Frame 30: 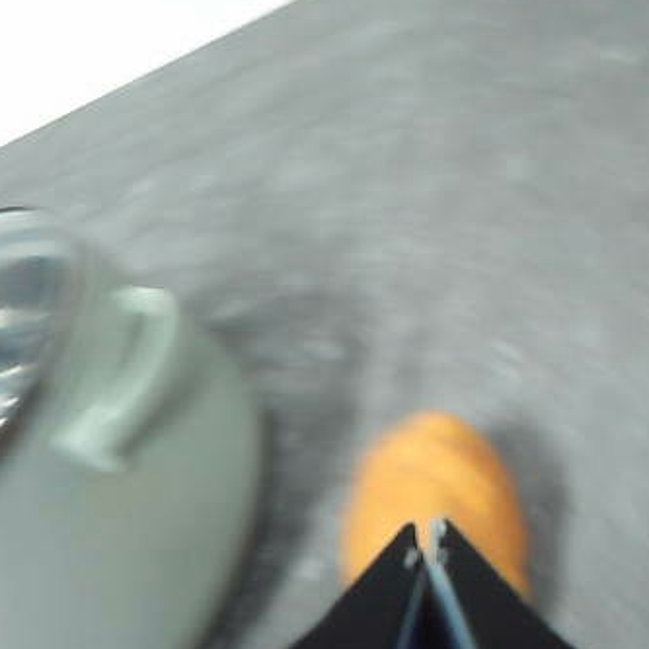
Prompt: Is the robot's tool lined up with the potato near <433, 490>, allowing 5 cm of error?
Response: No.

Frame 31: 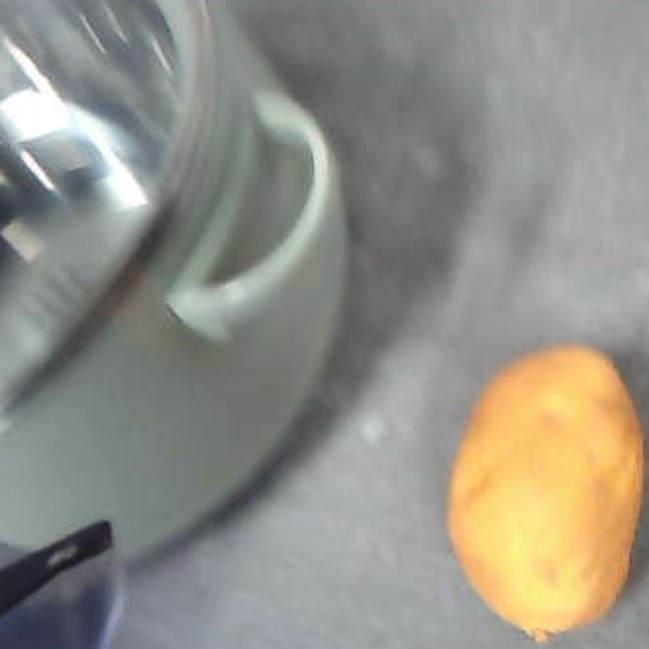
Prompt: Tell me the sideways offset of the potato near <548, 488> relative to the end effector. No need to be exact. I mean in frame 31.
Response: 4 cm right.

